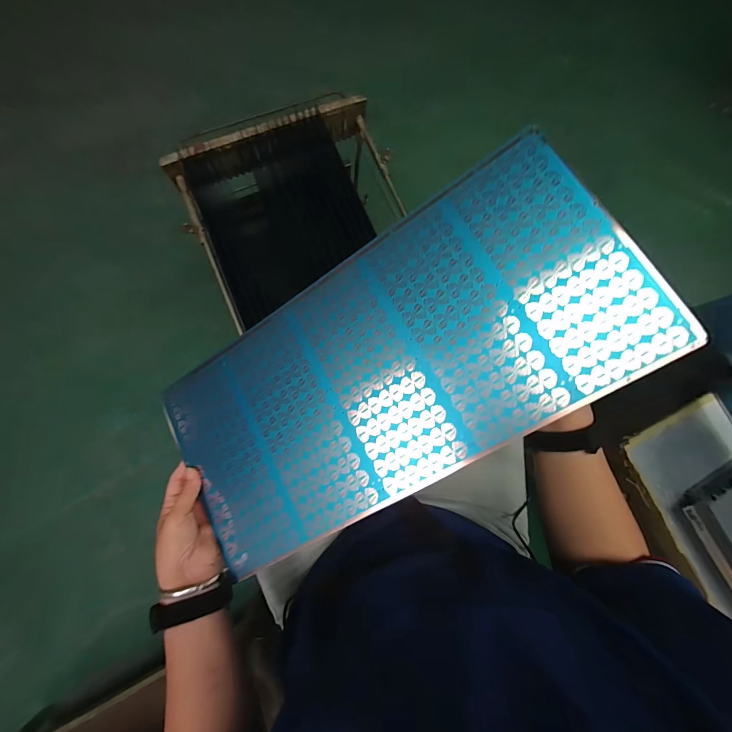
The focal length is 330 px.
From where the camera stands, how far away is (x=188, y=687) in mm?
316

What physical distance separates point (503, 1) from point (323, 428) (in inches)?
82.80

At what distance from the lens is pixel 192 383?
418 millimetres

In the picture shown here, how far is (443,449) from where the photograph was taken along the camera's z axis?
32.7 cm

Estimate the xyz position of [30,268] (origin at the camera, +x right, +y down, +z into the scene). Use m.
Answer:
(-0.999, -0.291, 0.994)

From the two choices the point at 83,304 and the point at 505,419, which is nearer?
the point at 505,419

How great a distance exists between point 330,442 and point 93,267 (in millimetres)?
1260

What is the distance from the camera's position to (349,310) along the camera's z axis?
368mm

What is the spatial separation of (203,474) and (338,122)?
69.6 cm

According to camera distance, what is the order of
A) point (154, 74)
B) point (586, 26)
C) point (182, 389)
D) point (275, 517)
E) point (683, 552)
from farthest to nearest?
point (586, 26) → point (154, 74) → point (683, 552) → point (182, 389) → point (275, 517)

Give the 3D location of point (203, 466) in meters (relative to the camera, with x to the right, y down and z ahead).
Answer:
(-0.197, 0.123, 0.406)

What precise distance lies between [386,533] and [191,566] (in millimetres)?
211

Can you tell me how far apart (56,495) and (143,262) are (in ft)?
2.670

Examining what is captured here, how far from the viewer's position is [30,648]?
0.877 meters

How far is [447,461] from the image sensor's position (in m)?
0.325

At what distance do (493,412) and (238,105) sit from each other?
5.272 feet

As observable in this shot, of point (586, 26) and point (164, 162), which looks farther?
point (586, 26)

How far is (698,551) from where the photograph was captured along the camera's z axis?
0.491 meters

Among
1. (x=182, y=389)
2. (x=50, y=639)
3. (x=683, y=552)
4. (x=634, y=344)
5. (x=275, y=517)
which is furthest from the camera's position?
(x=50, y=639)

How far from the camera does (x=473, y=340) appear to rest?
0.325 m

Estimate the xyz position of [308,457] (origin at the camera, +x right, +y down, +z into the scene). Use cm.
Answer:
(-6.3, 10.1, 36.7)

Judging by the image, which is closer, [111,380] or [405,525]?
[405,525]

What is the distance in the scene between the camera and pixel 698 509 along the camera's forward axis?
48.2 centimetres
